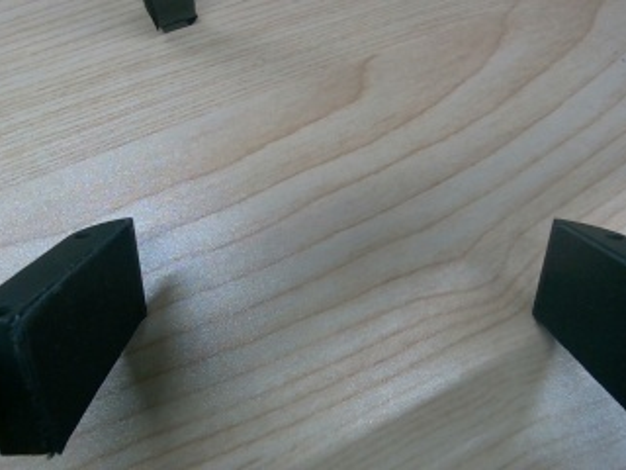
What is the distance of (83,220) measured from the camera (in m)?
0.131

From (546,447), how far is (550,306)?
0.127 ft

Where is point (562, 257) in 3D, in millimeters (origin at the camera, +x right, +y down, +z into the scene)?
(52, 5, 89)

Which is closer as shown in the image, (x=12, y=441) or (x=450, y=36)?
(x=12, y=441)

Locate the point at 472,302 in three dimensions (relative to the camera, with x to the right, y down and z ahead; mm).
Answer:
(46, 20, 124)

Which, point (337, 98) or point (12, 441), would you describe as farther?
point (337, 98)

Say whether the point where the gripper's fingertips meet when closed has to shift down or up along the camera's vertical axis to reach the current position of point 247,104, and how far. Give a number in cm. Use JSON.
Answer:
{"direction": "up", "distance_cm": 5.4}

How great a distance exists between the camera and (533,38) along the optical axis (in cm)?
17.1

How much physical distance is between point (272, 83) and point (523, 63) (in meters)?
0.097

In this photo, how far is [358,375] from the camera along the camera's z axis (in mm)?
115

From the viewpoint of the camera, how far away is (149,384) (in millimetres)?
111

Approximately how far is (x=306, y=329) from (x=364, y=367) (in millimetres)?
19

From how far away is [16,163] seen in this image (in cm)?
13.8

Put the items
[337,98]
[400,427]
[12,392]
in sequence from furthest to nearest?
[337,98], [400,427], [12,392]

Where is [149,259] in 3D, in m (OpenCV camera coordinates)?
(-0.049, 0.007, 0.126)

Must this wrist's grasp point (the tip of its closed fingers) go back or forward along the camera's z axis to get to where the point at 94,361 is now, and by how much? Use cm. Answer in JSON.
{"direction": "back", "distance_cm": 3.8}

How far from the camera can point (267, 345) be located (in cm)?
11.7

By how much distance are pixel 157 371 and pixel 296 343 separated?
1.50 inches

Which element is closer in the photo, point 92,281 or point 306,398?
point 92,281

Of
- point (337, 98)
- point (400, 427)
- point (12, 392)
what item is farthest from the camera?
point (337, 98)

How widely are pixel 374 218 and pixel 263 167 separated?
0.040m

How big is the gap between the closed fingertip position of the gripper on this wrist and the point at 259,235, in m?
0.030

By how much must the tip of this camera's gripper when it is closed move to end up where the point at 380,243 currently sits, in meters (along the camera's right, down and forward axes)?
(0.014, -0.005, 0.018)

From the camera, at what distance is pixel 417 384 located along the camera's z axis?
11.4cm

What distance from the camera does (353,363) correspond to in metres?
0.116

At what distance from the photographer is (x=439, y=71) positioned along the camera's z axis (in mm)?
162
